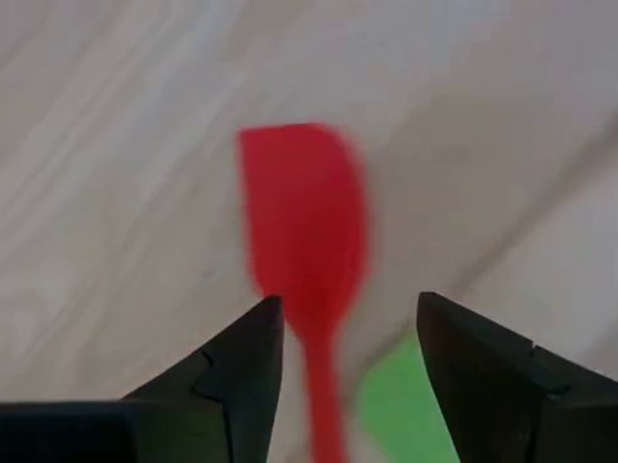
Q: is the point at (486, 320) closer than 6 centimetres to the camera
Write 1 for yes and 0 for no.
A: 0
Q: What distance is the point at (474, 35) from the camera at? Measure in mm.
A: 134 millimetres
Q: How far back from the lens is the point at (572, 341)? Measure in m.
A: 0.143 metres
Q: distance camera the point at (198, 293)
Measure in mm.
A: 150 millimetres
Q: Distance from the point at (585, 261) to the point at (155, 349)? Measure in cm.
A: 15.4 centimetres
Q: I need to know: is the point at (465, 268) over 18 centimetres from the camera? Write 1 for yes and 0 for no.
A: 0
